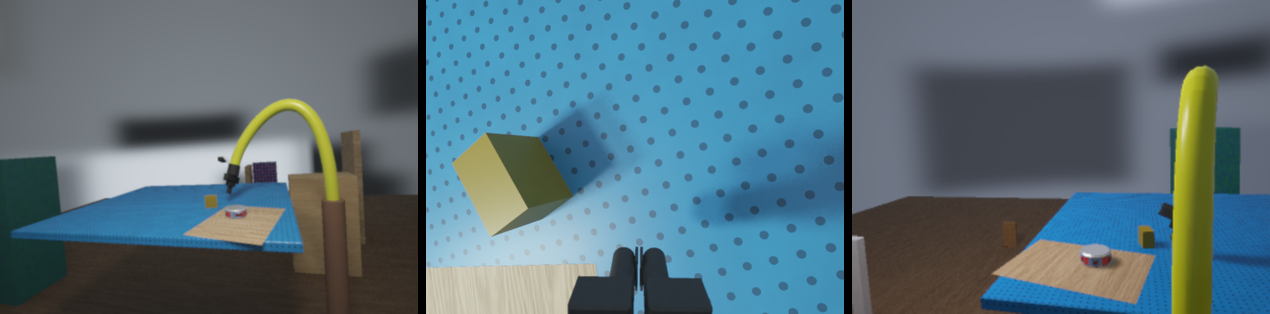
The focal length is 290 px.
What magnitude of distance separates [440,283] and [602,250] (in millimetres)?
170

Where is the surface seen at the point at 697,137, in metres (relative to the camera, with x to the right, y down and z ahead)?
(0.041, -0.013, 0.193)

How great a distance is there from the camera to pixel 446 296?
0.876 feet

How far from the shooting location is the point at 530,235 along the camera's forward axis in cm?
23.7

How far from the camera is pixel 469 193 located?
0.188 metres

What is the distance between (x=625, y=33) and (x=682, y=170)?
0.105 meters

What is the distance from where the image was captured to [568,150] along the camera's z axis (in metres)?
0.225

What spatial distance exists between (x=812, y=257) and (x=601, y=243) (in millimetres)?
137

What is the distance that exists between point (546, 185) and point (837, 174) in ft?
0.595

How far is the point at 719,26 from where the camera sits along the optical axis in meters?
0.188

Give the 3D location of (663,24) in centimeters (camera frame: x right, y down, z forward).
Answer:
(2.0, -9.1, 20.0)

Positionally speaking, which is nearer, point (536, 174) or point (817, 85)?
point (817, 85)

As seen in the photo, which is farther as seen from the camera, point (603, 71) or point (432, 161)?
point (432, 161)

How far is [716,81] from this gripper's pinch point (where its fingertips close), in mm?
120

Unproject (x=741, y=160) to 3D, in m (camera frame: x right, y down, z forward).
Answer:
(0.067, 0.002, 0.185)

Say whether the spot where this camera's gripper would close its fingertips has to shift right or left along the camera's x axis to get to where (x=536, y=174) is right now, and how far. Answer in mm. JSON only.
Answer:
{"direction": "left", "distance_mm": 70}

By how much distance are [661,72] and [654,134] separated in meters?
0.043

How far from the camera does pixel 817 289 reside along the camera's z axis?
0.172 meters

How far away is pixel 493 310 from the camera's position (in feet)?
0.819

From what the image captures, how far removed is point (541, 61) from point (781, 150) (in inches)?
7.30

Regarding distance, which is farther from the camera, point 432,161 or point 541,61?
point 432,161

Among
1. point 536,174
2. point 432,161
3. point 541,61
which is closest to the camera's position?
point 536,174

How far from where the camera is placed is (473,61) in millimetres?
254

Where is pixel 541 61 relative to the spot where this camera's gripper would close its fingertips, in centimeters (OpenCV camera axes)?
(-7.6, -13.2, 7.1)

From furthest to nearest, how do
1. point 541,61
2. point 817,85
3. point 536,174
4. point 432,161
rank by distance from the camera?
point 432,161 > point 541,61 > point 536,174 > point 817,85

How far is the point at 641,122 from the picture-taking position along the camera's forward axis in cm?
20.6
